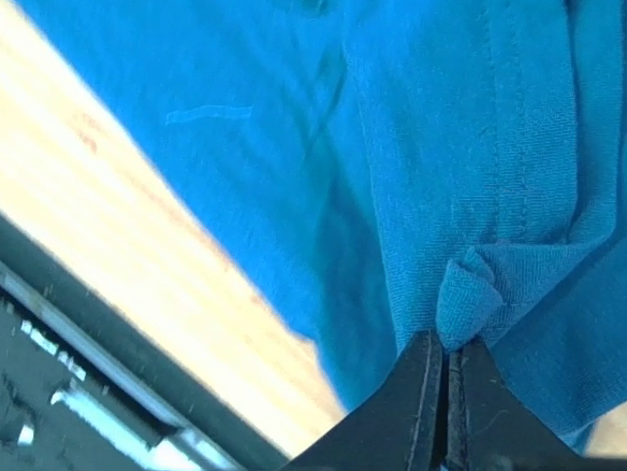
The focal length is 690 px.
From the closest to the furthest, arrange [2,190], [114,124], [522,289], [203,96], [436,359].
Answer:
[436,359]
[522,289]
[203,96]
[114,124]
[2,190]

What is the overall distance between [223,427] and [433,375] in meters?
0.259

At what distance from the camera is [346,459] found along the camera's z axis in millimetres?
82

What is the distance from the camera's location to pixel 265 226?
11.42 inches

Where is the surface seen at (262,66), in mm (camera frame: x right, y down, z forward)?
(-18, -66, 285)

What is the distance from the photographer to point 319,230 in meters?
0.284

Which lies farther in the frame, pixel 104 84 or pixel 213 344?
pixel 213 344

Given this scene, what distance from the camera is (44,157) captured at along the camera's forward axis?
1.140ft

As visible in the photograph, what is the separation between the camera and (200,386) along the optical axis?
352mm

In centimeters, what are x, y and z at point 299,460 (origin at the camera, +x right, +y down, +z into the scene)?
(-0.1, 2.7, 8.3)

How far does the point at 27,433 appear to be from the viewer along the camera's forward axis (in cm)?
38.1

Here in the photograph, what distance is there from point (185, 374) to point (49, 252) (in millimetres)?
86

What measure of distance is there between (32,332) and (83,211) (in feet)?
0.236

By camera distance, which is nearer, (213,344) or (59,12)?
(59,12)

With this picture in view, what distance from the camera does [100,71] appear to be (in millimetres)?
314

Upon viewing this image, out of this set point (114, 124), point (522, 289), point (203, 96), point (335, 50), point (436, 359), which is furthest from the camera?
point (114, 124)

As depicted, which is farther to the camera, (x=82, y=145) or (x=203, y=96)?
(x=82, y=145)

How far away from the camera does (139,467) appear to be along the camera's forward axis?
1.203 ft

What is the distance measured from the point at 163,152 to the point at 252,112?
0.146 ft

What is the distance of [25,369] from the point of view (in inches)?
14.81

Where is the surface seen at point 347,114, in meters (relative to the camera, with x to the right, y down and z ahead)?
(0.014, -0.047, 0.273)

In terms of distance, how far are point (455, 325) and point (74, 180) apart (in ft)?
0.828

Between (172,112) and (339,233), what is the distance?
8.6 cm
